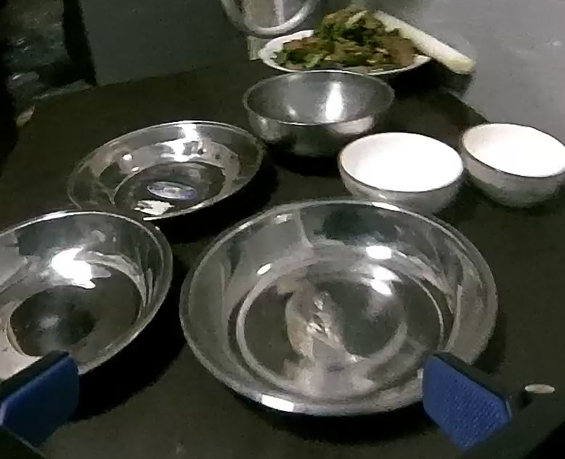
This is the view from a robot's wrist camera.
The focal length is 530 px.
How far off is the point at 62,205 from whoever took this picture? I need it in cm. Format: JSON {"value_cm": 42.3}
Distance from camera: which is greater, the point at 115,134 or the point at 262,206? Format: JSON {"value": "point at 115,134"}
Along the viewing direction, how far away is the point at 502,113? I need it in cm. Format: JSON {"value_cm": 48.0}
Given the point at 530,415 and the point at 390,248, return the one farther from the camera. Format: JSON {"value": "point at 390,248"}
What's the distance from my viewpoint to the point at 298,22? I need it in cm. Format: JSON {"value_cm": 83.7}
